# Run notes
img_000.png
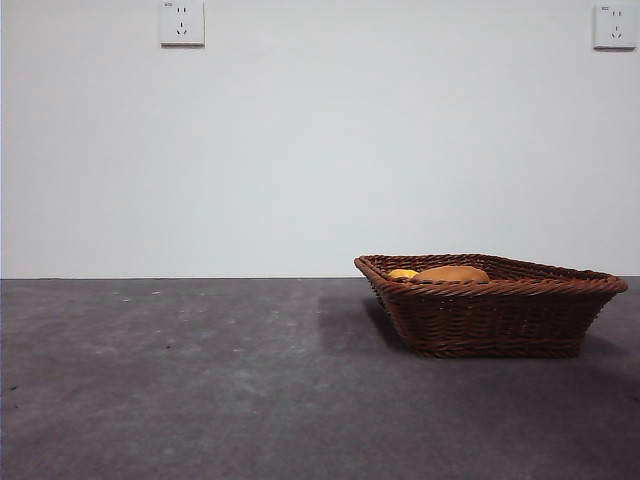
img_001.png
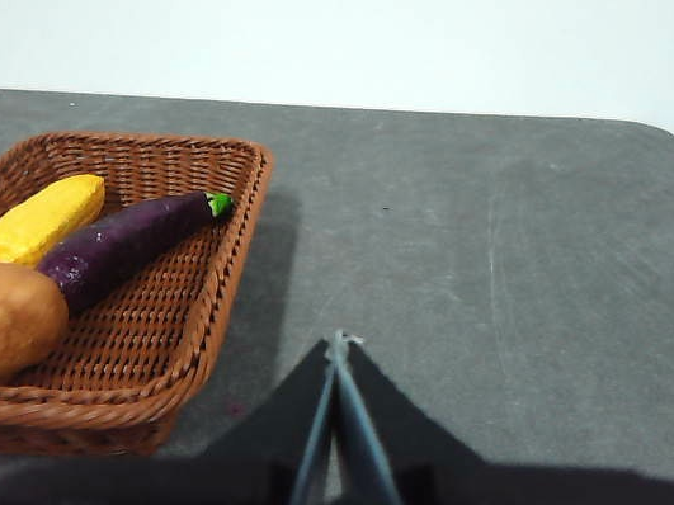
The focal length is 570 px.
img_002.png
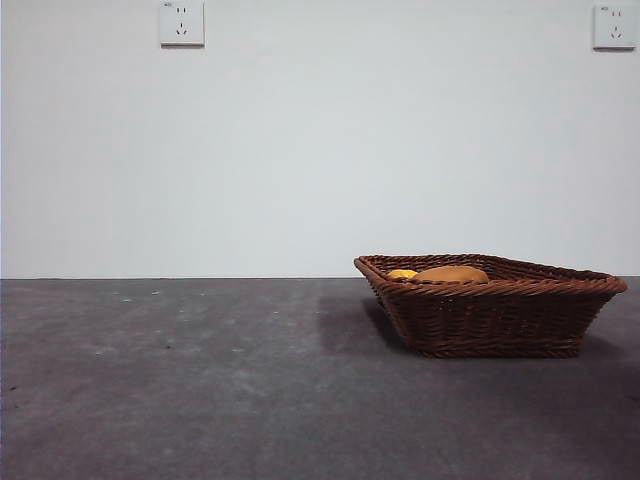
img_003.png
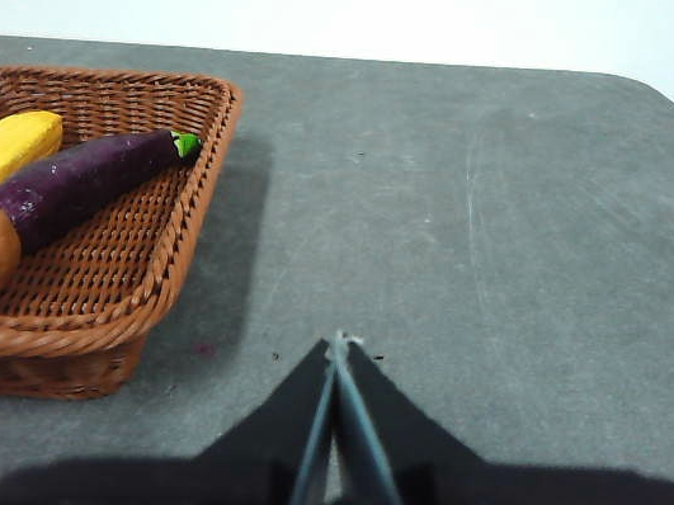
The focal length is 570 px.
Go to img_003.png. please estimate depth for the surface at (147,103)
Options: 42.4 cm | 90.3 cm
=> 42.4 cm
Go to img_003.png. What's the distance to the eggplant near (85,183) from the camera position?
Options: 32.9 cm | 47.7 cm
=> 32.9 cm
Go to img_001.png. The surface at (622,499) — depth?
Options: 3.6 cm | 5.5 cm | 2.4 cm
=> 5.5 cm
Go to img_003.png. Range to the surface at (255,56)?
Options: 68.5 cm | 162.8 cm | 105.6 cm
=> 68.5 cm
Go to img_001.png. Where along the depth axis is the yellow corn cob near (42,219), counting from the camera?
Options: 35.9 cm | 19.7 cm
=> 35.9 cm
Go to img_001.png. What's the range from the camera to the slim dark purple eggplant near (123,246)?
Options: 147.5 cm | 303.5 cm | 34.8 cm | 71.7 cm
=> 34.8 cm
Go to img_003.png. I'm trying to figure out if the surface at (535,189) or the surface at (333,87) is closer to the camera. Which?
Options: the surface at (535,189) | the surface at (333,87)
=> the surface at (535,189)
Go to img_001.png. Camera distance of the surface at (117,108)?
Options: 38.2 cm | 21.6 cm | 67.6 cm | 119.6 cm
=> 67.6 cm
